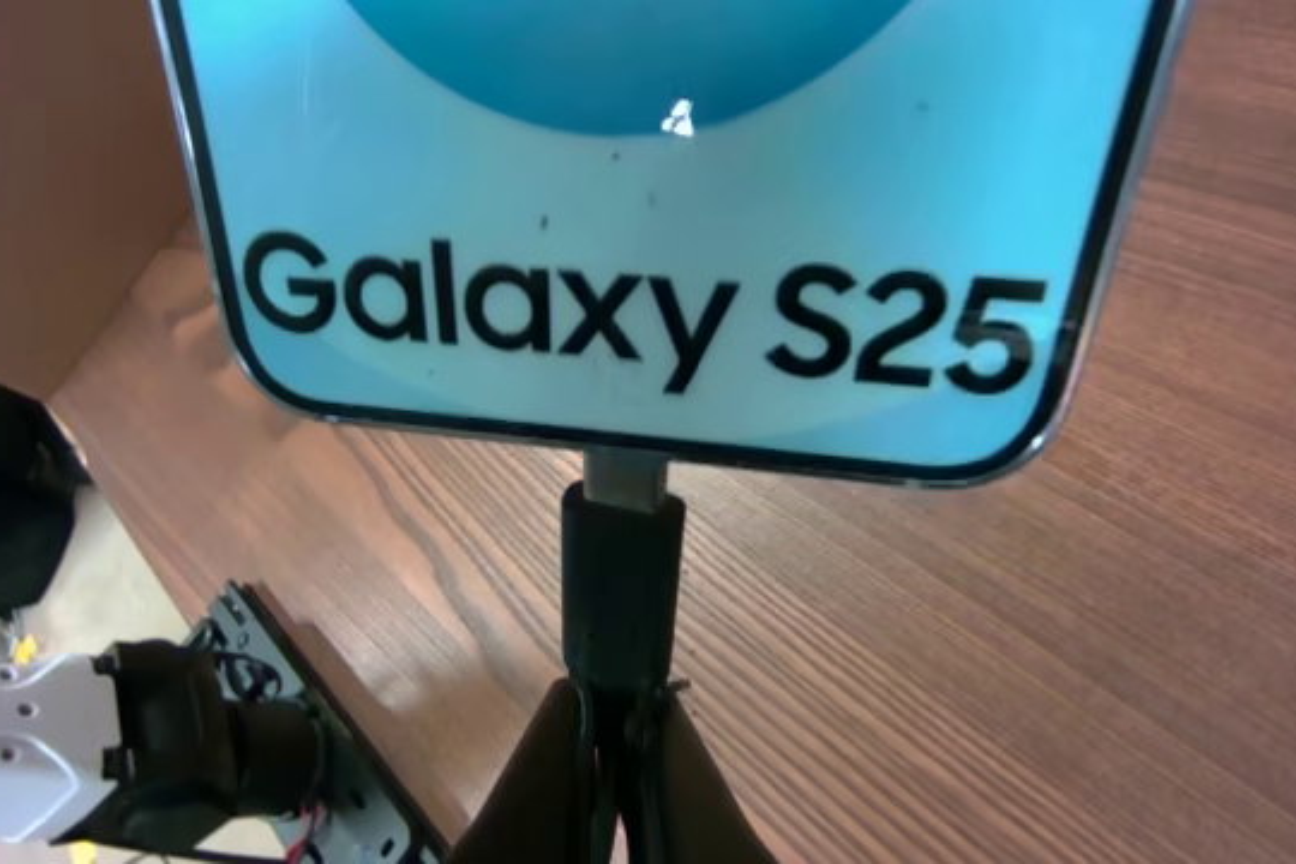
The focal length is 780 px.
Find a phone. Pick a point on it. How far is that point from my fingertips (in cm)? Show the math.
Where the fingertips would meet: pixel (612, 715), depth ~ 9.5 cm
Phone: pixel (694, 229), depth ~ 5.8 cm
Forward = object depth - fingertip depth = 5.8 - 9.5 = -3.7 cm
Right of the fingertips ~ 0.6 cm
Down from the fingertips ~ -5.0 cm
Total distance = sqrt(forward**2 + right**2 + down**2) = sqrt((-3.7)**2 + 0.6**2 + (-5.0)**2) = 6.2 cm
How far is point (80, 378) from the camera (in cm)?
77.2
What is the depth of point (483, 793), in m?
0.43
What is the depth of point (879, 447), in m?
0.06
